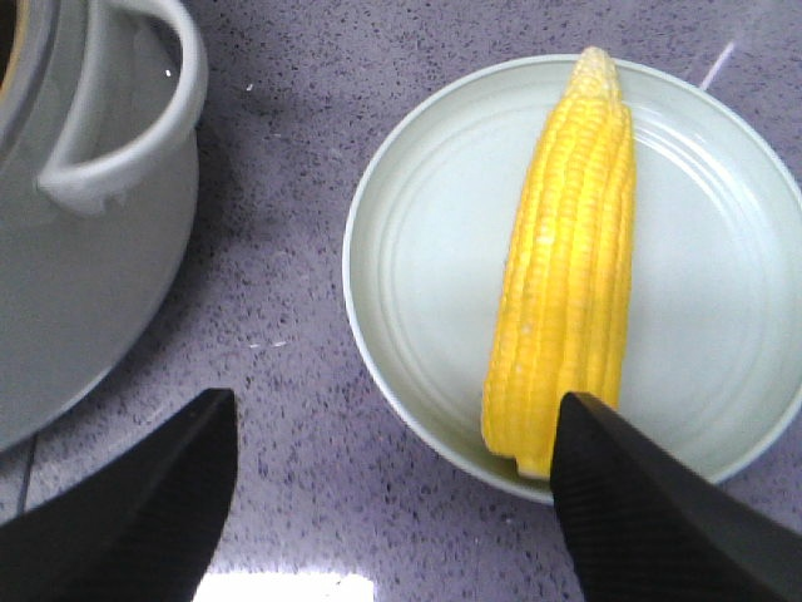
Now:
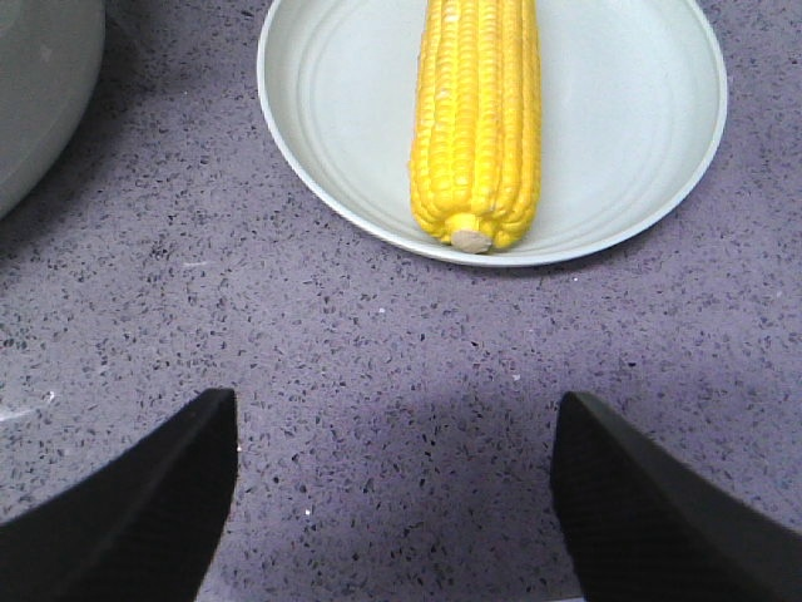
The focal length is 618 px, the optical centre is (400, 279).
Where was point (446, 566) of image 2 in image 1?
out of view
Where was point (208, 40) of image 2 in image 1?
[295, 181]
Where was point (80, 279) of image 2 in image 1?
hidden
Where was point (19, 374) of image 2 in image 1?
hidden
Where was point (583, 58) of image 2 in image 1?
[676, 242]
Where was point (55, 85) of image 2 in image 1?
[150, 265]
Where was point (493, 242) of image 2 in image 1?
hidden
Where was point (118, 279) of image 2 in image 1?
hidden
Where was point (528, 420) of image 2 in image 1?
out of view
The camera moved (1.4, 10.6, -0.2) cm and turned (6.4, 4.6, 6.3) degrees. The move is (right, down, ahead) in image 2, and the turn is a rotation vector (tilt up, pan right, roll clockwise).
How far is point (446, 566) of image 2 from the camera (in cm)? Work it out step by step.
In image 1: out of view, so can't triangulate
Depth: about 20.3 cm
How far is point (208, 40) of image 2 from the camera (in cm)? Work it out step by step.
In image 1: (295, 181)
Lens distortion: small
Without the rotation = (295, 181) rotated by (-6.4, -4.6, -6.3) degrees = (238, 265)
Shift in y = 265 - 40 = 225 px
Pixels from centre = 265 - 279 = -14 px
Depth = (focal length * move down - pixels from centre * move ahead) / shift = (618 * 10.6 - (-14) * (-0.2)) / 225 = (6550.8 - 2.8) / 225 = 6548 / 225 = 29.1 cm
